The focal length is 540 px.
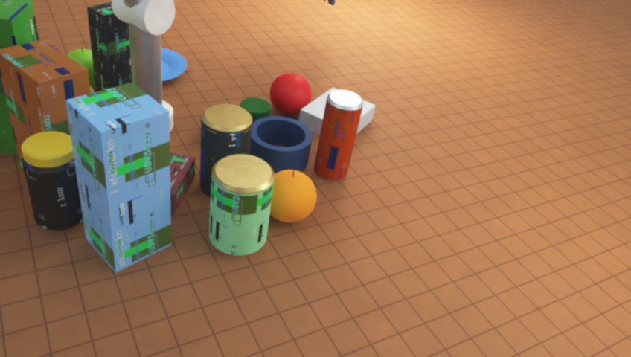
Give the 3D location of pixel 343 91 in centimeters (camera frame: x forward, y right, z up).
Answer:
(77.8, 4.0, 12.7)

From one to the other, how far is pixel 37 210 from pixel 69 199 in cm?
4.0

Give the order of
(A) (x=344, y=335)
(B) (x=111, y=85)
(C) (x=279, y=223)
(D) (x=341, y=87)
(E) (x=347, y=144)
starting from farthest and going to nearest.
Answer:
1. (D) (x=341, y=87)
2. (B) (x=111, y=85)
3. (E) (x=347, y=144)
4. (C) (x=279, y=223)
5. (A) (x=344, y=335)

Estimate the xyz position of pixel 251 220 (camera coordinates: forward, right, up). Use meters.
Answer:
(0.637, -0.075, -0.050)

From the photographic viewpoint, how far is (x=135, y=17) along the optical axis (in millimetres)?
724

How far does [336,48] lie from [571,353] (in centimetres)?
81.7

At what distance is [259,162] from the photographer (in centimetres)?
65.0

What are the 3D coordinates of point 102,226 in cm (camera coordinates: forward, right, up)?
(59.9, -23.8, -5.4)

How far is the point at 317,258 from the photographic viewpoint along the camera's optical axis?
0.691 metres

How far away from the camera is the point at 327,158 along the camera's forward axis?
31.38 inches

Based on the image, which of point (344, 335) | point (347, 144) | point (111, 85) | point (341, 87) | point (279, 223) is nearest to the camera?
point (344, 335)

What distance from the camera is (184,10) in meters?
1.265

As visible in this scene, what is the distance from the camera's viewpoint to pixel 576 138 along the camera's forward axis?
1.055 metres

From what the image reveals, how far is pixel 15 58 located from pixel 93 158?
7.71 inches

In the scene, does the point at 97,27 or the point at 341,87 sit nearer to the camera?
the point at 97,27

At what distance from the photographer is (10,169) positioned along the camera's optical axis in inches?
29.03

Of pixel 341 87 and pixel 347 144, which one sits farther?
pixel 341 87

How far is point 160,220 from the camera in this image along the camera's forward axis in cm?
63.2

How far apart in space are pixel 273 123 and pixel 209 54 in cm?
33.6

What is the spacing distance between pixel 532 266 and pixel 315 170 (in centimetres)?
34.0

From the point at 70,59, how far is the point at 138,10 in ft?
0.400

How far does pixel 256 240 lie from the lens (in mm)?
664
